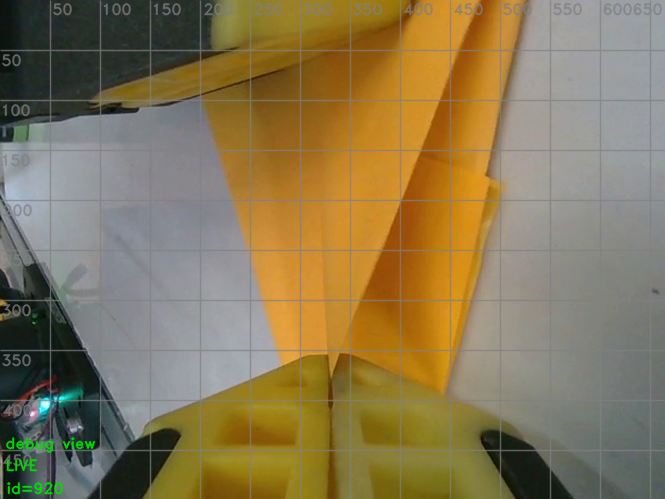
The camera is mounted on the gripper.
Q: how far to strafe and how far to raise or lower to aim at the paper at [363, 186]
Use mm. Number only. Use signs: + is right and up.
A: (7, 32)
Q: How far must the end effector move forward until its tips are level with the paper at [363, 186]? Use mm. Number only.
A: 23
